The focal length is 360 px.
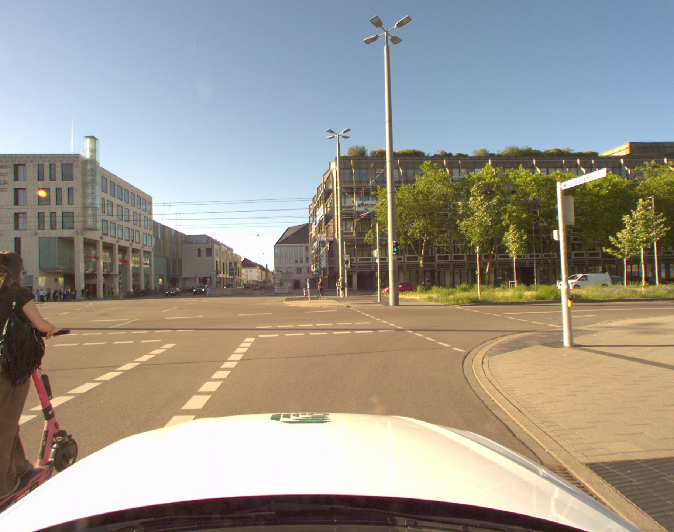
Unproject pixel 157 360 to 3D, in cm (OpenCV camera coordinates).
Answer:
(-356, 183, 663)

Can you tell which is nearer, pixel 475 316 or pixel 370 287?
pixel 475 316

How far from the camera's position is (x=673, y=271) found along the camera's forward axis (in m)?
73.0

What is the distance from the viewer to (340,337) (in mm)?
9262

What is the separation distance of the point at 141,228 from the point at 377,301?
211 ft

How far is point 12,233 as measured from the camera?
45899 mm

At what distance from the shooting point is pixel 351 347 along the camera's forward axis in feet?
26.4

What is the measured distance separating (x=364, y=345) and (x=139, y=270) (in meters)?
71.9

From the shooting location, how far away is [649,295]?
856 inches

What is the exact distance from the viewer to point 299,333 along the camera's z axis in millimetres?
10014

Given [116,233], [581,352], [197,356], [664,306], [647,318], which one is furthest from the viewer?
[116,233]

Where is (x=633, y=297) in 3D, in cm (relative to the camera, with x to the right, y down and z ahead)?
(1543, 171, 2097)

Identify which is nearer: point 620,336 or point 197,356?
point 197,356

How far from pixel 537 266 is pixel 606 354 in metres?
61.0

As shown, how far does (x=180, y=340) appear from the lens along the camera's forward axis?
871 cm

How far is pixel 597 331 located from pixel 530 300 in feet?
31.9

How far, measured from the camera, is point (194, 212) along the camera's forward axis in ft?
82.7

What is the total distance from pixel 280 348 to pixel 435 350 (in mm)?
3293

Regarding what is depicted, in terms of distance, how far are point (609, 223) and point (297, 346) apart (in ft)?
179

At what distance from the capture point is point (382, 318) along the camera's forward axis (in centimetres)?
1346

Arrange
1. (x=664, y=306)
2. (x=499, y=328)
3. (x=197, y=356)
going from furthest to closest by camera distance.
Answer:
(x=664, y=306)
(x=499, y=328)
(x=197, y=356)

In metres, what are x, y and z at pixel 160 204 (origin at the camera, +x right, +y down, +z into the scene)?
(-11.61, -3.95, 22.24)

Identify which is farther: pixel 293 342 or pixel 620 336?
pixel 620 336
